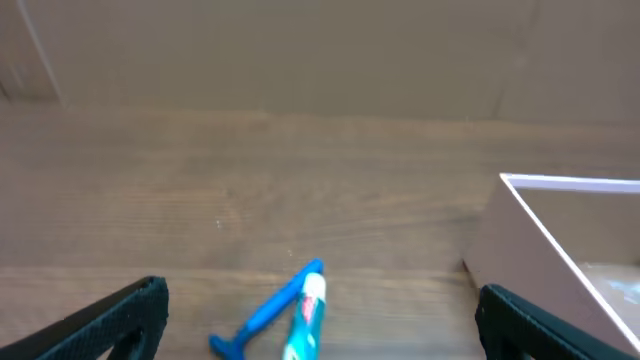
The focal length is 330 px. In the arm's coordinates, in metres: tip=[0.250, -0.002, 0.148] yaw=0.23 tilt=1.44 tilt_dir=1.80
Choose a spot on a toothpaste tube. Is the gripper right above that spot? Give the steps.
Toothpaste tube: at (303, 343)
Spot straight below the gripper: below the image
Error right in the image ≈ -0.002 m
Error up in the image ≈ 0.063 m
Image right, in the arm's axes = (cos(yaw), sin(yaw)) = (cos(0.23), sin(0.23)) = (0.974, 0.228)
Image up, in the arm's axes = (-sin(yaw), cos(yaw)) = (-0.228, 0.974)
Move = error right × image right + error up × image up = -0.002 × (0.974, 0.228) + 0.063 × (-0.228, 0.974) = (-0.016, 0.061) m
New position = tip + move = (0.250, -0.002) + (-0.016, 0.061) = (0.234, 0.059) m
Distance to move = √((-0.016)² + 0.061²) = 0.063 m
Lined up (within 0.02 m)? 0.063 ≥ 0.02, so no
